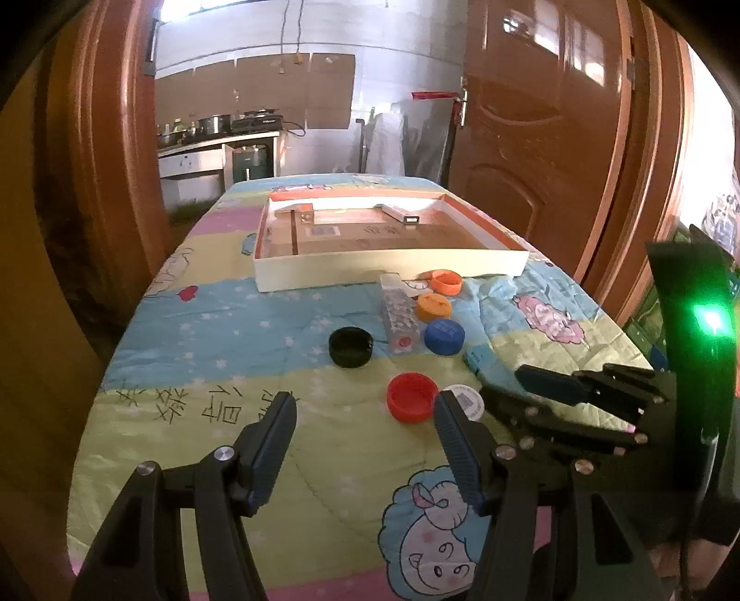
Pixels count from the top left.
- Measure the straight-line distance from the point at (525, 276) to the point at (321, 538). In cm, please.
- They're about 34.0 cm apart.
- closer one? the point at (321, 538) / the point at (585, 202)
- Should be the point at (321, 538).
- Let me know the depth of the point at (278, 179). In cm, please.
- 63.1 cm, roughly.
